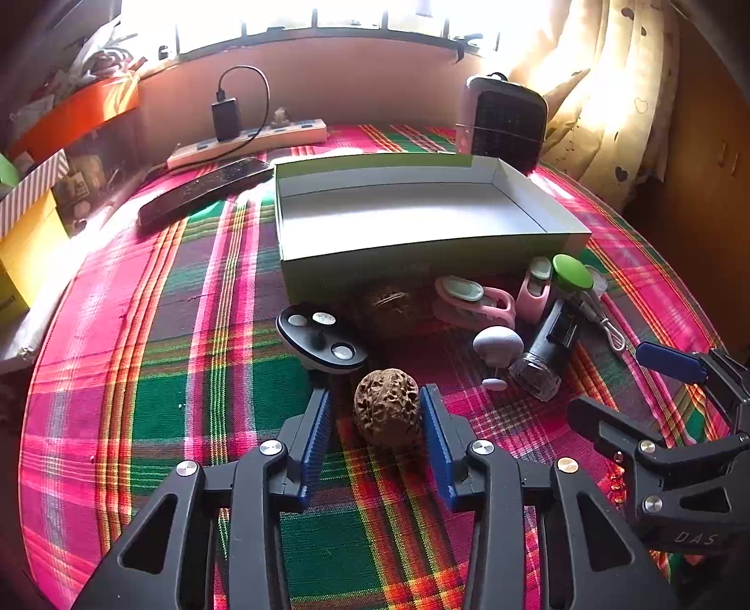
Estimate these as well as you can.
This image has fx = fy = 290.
Does the black disc gadget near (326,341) measure narrower than 1.1 centimeters? Return JSON.
Answer: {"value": false}
Is a finger opening of 1 centimeter too small for the walnut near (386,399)? Return JSON.
Answer: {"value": true}
